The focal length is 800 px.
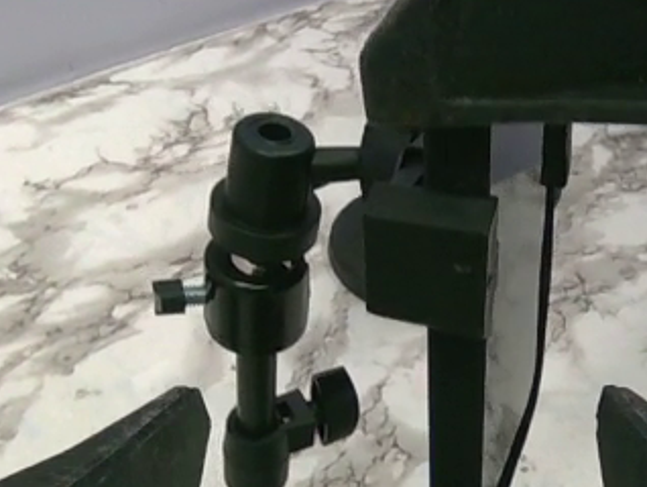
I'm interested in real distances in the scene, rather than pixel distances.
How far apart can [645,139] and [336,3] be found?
32.4 cm

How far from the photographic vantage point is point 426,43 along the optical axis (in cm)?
12.0

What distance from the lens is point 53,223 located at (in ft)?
1.75

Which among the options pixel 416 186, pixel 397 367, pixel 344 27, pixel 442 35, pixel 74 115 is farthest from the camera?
pixel 344 27

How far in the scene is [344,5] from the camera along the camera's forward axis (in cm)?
79.4

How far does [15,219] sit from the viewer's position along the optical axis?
53.5cm

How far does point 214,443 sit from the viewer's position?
1.388 feet

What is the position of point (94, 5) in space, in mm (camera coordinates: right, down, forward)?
(-170, -178, 646)

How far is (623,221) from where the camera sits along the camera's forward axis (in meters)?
0.59

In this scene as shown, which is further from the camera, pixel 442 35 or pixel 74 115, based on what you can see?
pixel 74 115

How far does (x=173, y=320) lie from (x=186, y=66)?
0.28 meters

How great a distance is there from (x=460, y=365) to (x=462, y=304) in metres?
0.02

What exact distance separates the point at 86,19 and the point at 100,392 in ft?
1.07

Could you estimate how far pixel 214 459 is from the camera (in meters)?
0.42

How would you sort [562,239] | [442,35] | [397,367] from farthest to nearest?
[562,239]
[397,367]
[442,35]

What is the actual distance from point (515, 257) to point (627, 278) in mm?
421

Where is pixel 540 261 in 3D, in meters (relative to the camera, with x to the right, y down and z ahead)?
(0.052, 0.004, 0.189)

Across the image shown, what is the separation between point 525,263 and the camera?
17.3cm

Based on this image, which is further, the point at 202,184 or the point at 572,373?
the point at 202,184

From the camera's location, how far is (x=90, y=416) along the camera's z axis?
0.43 meters

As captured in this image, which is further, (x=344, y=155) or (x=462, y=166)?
(x=344, y=155)

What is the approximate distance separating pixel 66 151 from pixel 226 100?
13.1 centimetres

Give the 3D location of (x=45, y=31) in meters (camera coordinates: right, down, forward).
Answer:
(-0.201, -0.154, 0.630)
